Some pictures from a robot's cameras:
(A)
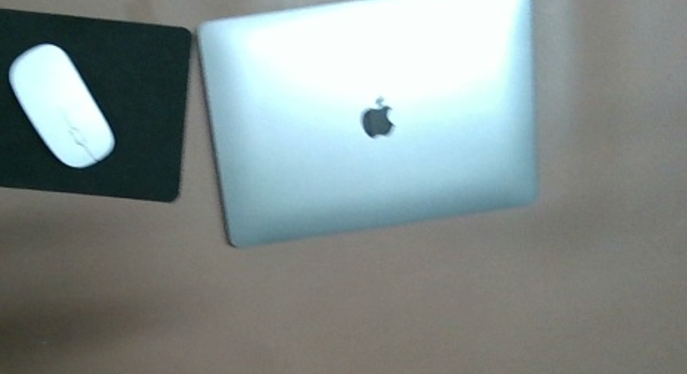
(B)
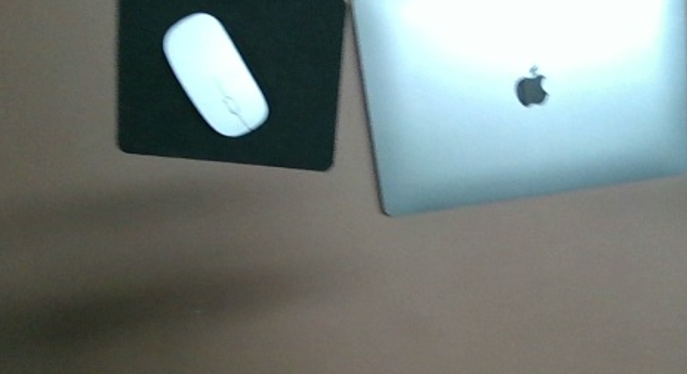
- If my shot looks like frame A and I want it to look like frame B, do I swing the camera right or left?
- Left.
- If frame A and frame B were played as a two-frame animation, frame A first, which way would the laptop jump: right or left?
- Right.
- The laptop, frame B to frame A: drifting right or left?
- Left.
